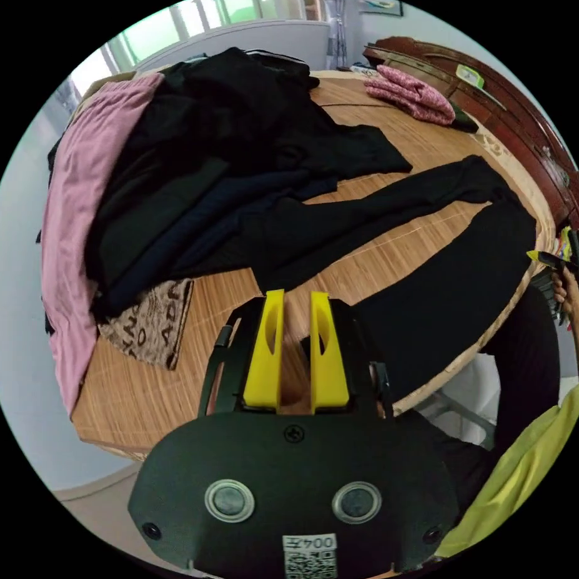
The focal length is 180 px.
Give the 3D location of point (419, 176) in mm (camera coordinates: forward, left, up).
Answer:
(366, -374, 335)

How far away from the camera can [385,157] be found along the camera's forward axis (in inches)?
15.79

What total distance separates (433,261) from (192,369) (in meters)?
0.560

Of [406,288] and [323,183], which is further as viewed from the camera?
[323,183]

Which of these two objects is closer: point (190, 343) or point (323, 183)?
point (190, 343)

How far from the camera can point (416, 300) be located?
288 millimetres

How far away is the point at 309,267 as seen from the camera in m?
0.328

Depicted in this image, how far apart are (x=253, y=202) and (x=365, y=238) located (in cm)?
24.1

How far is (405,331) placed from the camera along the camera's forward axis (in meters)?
0.274

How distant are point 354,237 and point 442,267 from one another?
0.216 meters

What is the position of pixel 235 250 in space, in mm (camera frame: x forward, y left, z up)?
(325, 104, 74)

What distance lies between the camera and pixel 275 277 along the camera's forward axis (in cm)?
32.5

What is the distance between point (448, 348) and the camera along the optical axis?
25.2cm

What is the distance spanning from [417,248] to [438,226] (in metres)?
0.119

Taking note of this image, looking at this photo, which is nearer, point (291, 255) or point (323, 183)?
point (291, 255)

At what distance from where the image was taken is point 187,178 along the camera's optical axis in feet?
0.938

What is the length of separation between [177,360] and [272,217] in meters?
0.353

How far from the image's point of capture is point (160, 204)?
10.83 inches

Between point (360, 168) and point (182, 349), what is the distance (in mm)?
615

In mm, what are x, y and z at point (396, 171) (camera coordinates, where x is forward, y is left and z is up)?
(397, -315, 355)

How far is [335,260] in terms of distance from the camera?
33.4 cm
